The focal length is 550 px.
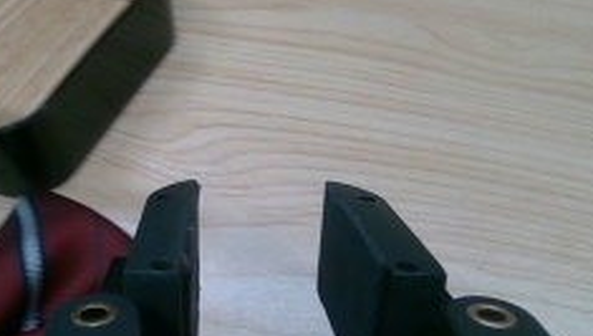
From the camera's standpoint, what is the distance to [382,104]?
0.188 meters

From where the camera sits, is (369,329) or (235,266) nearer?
(369,329)

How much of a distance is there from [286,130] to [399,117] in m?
0.037

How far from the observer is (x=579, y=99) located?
191 millimetres

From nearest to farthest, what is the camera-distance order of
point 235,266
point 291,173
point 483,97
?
1. point 235,266
2. point 291,173
3. point 483,97

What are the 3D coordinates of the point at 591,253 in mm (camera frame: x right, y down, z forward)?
(77, 23, 156)

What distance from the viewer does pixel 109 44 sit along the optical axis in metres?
0.163

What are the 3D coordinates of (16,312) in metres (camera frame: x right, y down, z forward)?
(-0.070, 0.036, 0.126)

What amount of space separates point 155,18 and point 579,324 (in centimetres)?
15.3

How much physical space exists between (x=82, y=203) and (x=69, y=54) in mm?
65

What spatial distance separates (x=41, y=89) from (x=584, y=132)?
17.3 centimetres

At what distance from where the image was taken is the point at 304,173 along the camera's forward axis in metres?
0.169

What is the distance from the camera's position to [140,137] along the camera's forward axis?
17.6 centimetres

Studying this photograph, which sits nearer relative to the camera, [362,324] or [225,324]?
[362,324]

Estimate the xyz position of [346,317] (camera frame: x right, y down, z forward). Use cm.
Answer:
(0.8, 2.4, 8.9)

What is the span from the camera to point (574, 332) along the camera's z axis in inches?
5.60

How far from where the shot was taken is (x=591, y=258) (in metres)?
0.155

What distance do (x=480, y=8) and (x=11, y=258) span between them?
184mm

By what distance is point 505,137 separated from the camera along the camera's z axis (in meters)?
0.180

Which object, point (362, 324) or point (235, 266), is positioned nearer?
point (362, 324)

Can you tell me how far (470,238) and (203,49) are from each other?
4.45 inches

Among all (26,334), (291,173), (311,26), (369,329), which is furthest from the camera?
(311,26)

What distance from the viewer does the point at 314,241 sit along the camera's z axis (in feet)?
0.508
